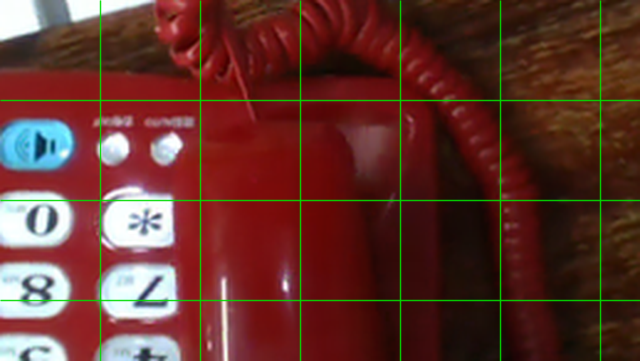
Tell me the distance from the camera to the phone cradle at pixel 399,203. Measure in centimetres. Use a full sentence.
The camera is 29.9 cm from the phone cradle at pixel 399,203.
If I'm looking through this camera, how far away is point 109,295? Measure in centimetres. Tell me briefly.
Around 29.6 cm.
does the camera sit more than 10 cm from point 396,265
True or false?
True.
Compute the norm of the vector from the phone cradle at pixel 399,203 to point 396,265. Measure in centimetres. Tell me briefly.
Estimated: 1.6 cm.
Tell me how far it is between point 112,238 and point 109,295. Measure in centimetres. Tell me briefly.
Approximately 1.5 cm.
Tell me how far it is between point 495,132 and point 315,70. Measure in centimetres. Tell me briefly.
5.4 cm
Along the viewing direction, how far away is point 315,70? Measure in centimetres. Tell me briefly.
Approximately 31.6 cm.
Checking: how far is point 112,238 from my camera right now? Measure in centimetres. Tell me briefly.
Point 112,238 sits about 29.7 cm away.
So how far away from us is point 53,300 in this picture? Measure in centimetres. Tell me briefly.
Around 29.6 cm.
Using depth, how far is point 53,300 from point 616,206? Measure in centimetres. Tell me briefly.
The distance is about 16.0 cm.
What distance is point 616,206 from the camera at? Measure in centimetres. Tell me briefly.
Estimated at 32.2 cm.
